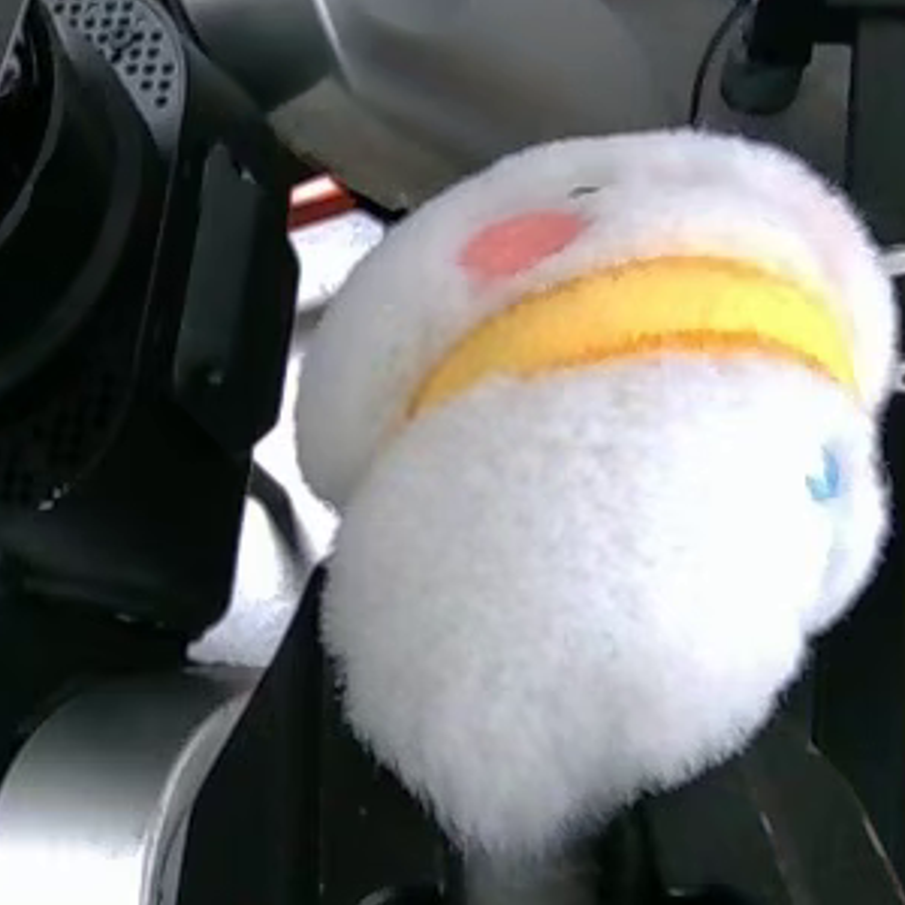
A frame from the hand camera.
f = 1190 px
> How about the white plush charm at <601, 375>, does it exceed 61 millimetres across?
Nope.
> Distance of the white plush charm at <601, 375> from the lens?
6.3 centimetres.
